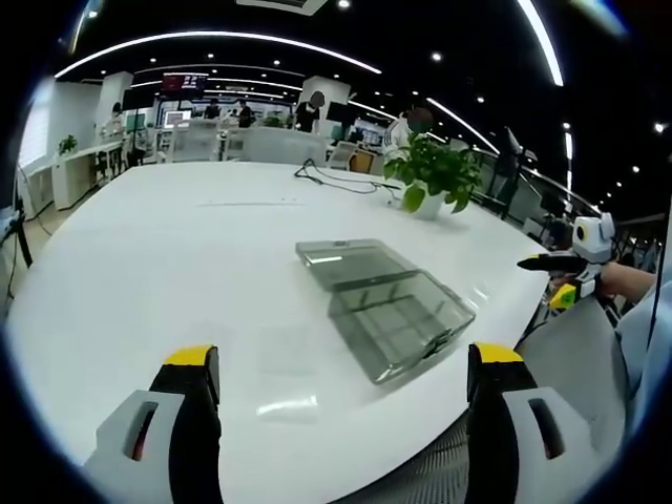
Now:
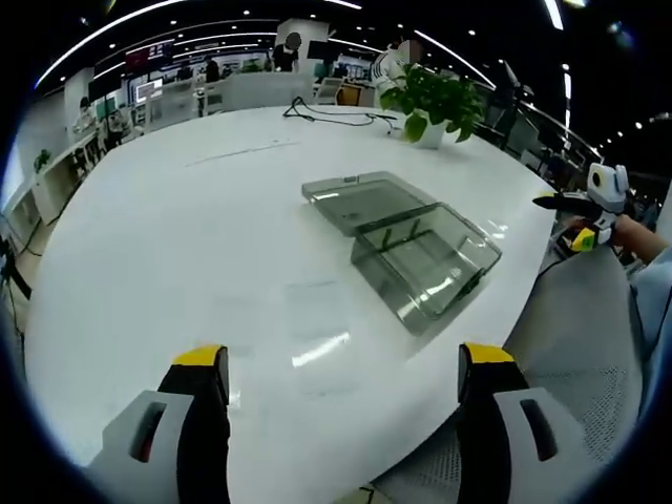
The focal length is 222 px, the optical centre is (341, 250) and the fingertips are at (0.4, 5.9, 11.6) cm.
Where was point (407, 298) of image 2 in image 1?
[375, 352]
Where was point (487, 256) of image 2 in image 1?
[460, 318]
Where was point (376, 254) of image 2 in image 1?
[351, 313]
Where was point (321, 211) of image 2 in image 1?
[308, 268]
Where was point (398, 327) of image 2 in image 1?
[362, 376]
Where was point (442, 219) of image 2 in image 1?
[422, 286]
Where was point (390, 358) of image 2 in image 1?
[350, 402]
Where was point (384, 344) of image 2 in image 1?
[346, 390]
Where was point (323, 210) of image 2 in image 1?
[310, 267]
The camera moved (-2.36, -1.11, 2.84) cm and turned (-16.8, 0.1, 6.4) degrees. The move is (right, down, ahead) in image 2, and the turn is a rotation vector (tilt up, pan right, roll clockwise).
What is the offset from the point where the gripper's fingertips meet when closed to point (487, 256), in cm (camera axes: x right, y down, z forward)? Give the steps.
Match in image 1: (460, 318)
Lens distortion: too large to triangulate
Estimated depth ≈ 24.5 cm
Right of the camera ≈ 19.1 cm
Down from the camera ≈ 0.8 cm
From the fingertips = (right, down, depth) − fingertips = (19.1, 0.8, 24.5) − (0.4, 5.9, 11.6) = (18.7, -5.1, 12.9) cm
If I closed now, would that point be between the fingertips? no
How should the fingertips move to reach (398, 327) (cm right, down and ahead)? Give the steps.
Match in image 1: (362, 376)
Lens distortion: significant, but it mostly cancels in the depth
Without the rotation = (362, 376) rotated by (16.8, -0.1, -6.4) degrees = (368, 298)
Shift in x = 368 − 398 = -30 px
Pixels from centre = 368 − 341 = 27 px
Depth = (focal length × move right − pixels from centre × move ahead) / shift = (222 × (-2.36) − 27 × 2.84) / (-30) = (-523.92 − 76.68) / (-30) = -600.6 / (-30) = 20.0 cm
Right of the camera ≈ 5.5 cm
Down from the camera ≈ 7.3 cm
From the fingertips = (right, down, depth) − fingertips = (5.5, 7.3, 20.0) − (0.4, 5.9, 11.6) = (5.1, 1.4, 8.4) cm
If I closed now, would that point be between the fingertips? no
